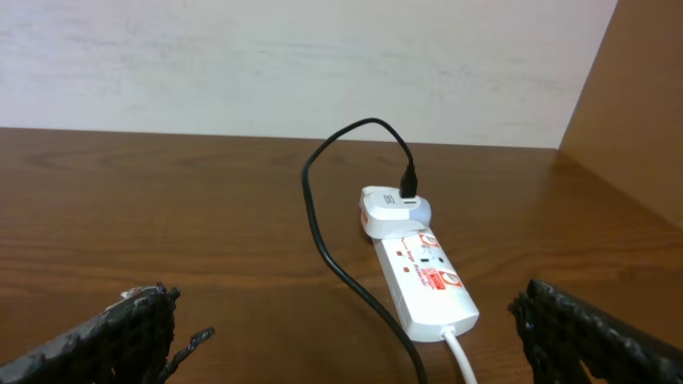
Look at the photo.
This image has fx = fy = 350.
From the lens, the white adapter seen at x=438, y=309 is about 28.3 centimetres away.
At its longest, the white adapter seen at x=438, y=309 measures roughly 15.6 centimetres.
